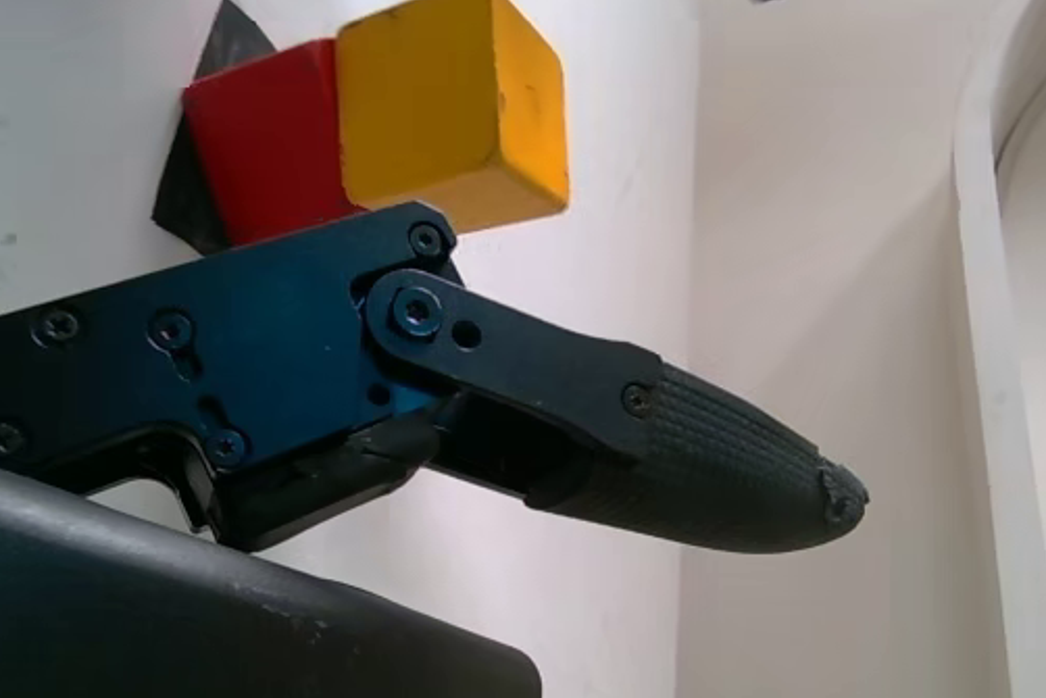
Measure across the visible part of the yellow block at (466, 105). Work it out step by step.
Real size: about 5.9 cm
Edges: (341, 112), (564, 100)
Size in the image = sqrt((564 - 341)^2 + (112 - 100)^2) = 223 px
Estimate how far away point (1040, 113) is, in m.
0.649
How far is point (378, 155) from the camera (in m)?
0.203
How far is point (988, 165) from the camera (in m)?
0.535
